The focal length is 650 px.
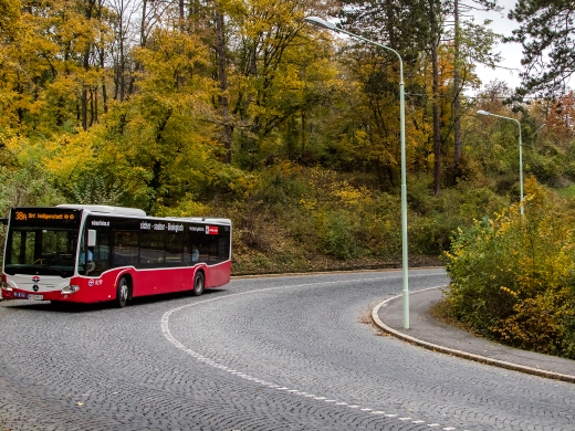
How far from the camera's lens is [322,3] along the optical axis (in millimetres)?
37059

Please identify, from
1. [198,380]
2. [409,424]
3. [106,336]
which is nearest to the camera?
[409,424]

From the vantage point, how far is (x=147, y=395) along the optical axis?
8.75 metres

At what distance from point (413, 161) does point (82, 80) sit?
884 inches

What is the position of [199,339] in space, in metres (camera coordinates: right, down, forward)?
(-1.78, 2.54, 13.42)

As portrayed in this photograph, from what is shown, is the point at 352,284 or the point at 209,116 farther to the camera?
the point at 209,116

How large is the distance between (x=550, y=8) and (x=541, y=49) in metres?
1.69

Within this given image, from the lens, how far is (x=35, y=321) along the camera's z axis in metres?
15.4

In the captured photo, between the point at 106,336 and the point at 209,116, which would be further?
the point at 209,116

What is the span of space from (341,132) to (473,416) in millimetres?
37183

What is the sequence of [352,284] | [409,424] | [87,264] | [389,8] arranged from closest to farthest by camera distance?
[409,424] → [87,264] → [352,284] → [389,8]

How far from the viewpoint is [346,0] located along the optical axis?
38712mm

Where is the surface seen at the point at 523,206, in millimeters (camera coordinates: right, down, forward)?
(6089, -243, 16268)

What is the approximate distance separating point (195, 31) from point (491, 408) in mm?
31099

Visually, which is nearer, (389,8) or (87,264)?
(87,264)

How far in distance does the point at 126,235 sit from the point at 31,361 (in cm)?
828

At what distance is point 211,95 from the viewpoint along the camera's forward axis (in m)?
35.4

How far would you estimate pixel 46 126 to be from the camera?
36.1 m

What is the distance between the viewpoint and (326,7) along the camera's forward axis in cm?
3716

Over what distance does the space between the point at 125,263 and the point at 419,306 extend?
8.87m

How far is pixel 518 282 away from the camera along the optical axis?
47.2 ft

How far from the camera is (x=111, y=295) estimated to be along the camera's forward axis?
59.4 ft

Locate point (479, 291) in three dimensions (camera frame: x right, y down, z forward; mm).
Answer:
(4650, 1838, 15374)
